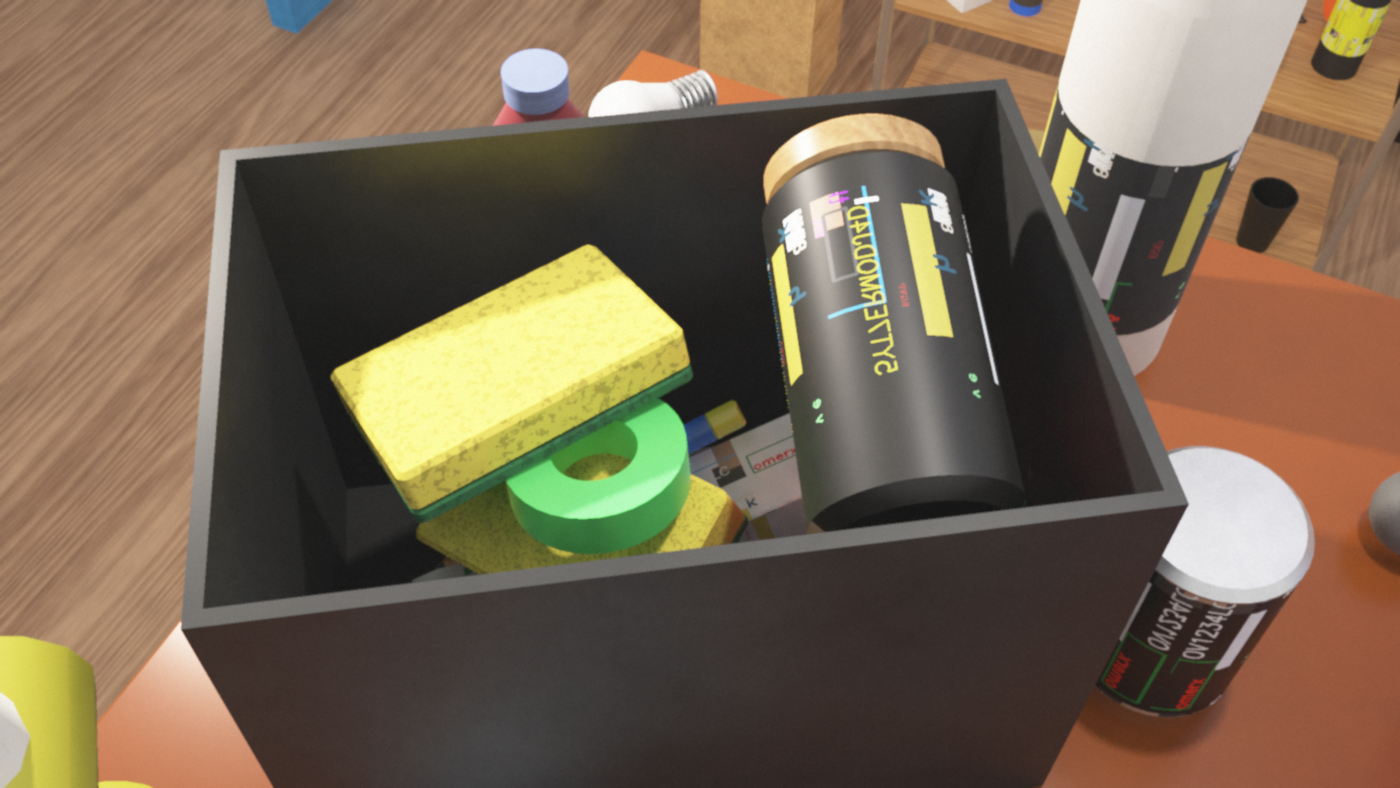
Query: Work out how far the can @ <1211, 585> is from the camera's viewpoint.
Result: I'd estimate 53.9 cm.
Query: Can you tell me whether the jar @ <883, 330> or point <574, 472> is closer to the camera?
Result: The jar @ <883, 330>, it seems.
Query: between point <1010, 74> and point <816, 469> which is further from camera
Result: I'd go with point <1010, 74>.
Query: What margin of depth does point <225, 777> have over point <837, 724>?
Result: Roughly 8.2 cm farther from the camera.
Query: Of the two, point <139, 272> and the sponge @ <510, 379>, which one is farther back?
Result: Looks like point <139, 272>.
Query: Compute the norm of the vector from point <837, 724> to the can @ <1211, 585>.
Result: I get 15.4 cm.
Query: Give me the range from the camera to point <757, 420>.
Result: 69.5 cm.
